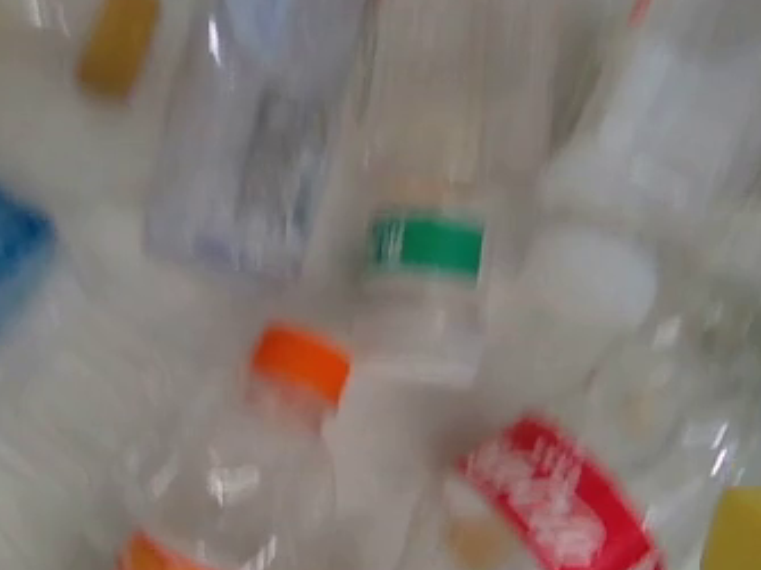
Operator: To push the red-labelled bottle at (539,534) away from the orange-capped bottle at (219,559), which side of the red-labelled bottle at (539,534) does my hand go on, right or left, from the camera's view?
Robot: left
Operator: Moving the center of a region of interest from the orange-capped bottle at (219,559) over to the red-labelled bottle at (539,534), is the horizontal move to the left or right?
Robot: right
